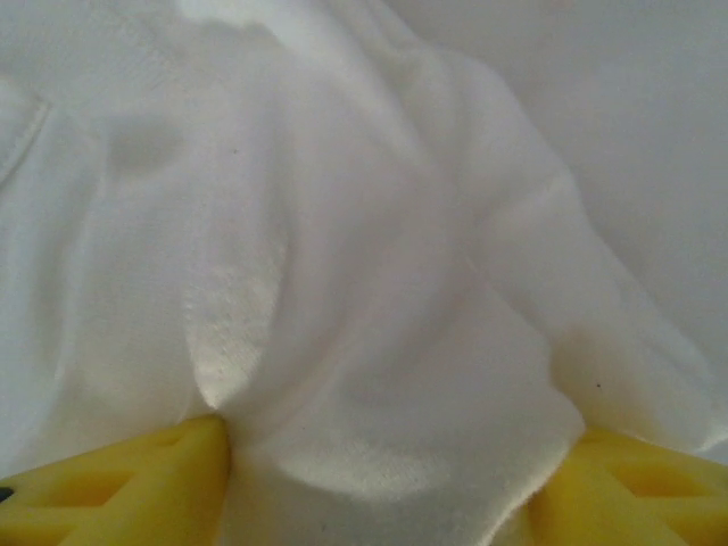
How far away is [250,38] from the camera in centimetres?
11.5

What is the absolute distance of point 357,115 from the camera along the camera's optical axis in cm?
10.5

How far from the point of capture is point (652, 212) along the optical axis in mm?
94

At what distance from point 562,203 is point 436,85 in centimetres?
4.0

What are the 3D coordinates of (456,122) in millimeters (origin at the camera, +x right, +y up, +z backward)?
(21, 35, -104)

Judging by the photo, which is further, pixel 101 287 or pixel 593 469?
pixel 101 287

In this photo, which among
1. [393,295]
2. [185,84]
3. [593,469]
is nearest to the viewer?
[593,469]

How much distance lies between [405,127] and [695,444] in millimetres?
90

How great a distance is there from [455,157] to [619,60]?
3.9 cm

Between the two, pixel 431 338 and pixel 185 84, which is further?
pixel 185 84

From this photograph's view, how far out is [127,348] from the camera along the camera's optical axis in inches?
3.90

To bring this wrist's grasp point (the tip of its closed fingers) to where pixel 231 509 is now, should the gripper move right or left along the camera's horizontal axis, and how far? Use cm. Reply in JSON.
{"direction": "left", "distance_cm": 2.7}

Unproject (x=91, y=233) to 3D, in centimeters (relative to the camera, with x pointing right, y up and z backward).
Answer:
(-6.6, 0.9, -10.7)

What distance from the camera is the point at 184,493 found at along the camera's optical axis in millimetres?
73

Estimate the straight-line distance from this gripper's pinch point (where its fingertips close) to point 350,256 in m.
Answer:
0.038

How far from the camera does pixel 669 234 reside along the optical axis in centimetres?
9.3

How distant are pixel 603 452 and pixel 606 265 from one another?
42 mm

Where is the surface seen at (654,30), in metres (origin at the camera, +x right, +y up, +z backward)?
(0.060, 0.050, -0.092)

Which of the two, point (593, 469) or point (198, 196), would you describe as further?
point (198, 196)

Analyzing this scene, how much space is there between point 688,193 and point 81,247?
138 mm

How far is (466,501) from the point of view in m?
0.074

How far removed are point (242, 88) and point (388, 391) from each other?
0.266ft

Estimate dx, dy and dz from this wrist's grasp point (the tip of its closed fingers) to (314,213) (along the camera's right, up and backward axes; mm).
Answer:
(-12, 48, -3)

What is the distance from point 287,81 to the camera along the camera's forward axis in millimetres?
109

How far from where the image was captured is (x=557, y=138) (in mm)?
98

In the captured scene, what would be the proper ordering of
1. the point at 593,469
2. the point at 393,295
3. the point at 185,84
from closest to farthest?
the point at 593,469 → the point at 393,295 → the point at 185,84

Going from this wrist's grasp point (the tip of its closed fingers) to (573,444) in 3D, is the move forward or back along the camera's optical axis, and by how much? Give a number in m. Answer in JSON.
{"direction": "back", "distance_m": 0.018}
